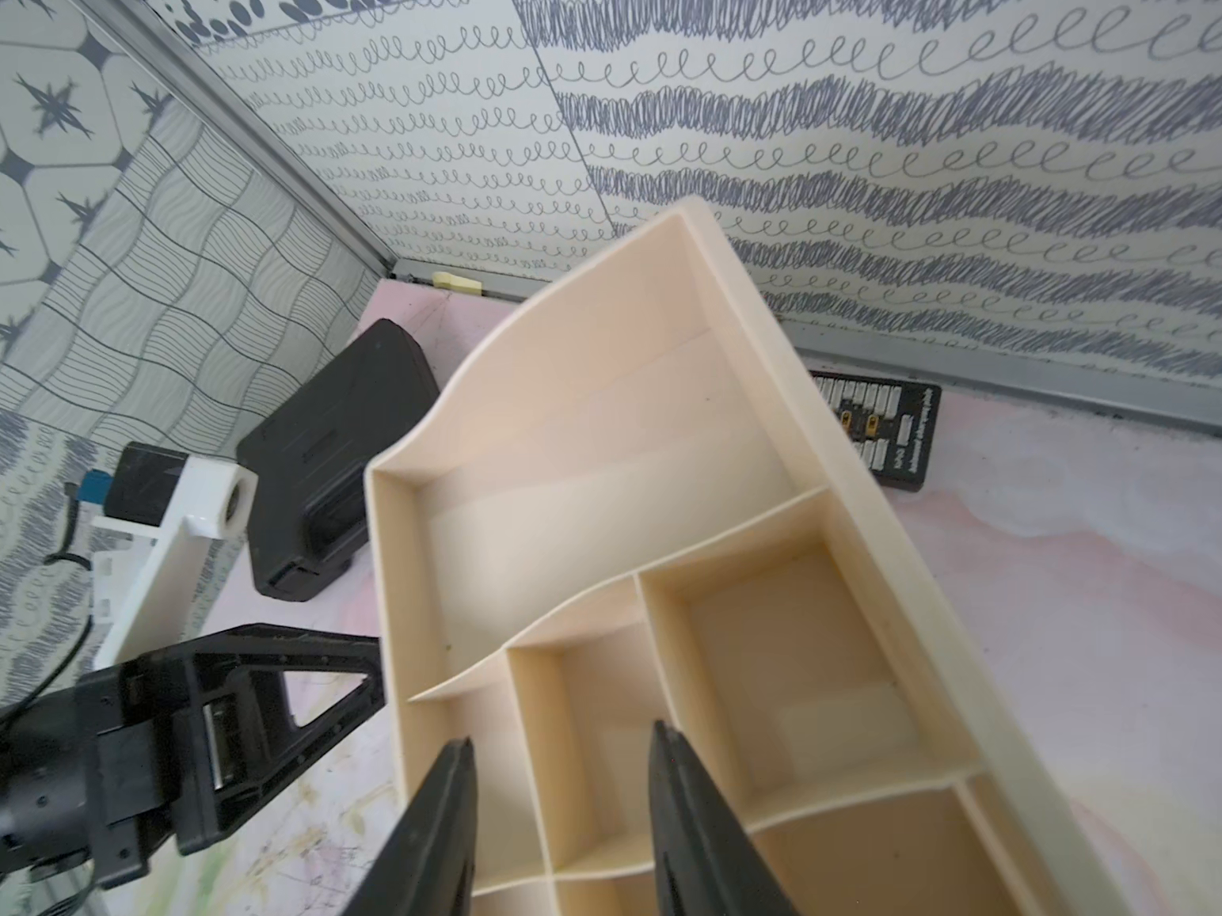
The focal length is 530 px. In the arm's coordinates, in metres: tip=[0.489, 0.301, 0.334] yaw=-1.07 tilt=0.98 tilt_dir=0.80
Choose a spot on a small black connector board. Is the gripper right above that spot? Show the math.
Small black connector board: pixel (888, 411)
Where the gripper would land: (746, 748)
Error right in the image ≈ 0.124 m
Error up in the image ≈ 0.193 m
Image right, in the arm's axes = (cos(yaw), sin(yaw)) = (cos(-1.07), sin(-1.07)) = (0.480, -0.877)
Image up, in the arm's axes = (-sin(yaw), cos(yaw)) = (0.877, 0.480)
Move = error right × image right + error up × image up = 0.124 × (0.480, -0.877) + 0.193 × (0.877, 0.480) = (0.229, -0.016) m
Goal = tip + move = (0.489, 0.301) + (0.229, -0.016) = (0.718, 0.285) m
Distance to move = √(0.229² + (-0.016)²) = 0.230 m
Lined up (within 0.02 m)? 0.230 ≥ 0.02, so no
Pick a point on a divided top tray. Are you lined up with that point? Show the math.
Divided top tray: pixel (635, 418)
Where the gripper would land: (746, 748)
Error right in the image ≈ 0.000 m
Error up in the image ≈ 0.105 m
Image right, in the arm's axes = (cos(yaw), sin(yaw)) = (cos(-1.07), sin(-1.07)) = (0.480, -0.877)
Image up, in the arm's axes = (-sin(yaw), cos(yaw)) = (0.877, 0.480)
Move = error right × image right + error up × image up = 0.000 × (0.480, -0.877) + 0.105 × (0.877, 0.480) = (0.092, 0.050) m
Goal = tip + move = (0.489, 0.301) + (0.092, 0.050) = (0.581, 0.351) m
Distance to move = √(0.092² + 0.050²) = 0.105 m
Lined up (within 0.02 m)? 0.105 ≥ 0.02, so no
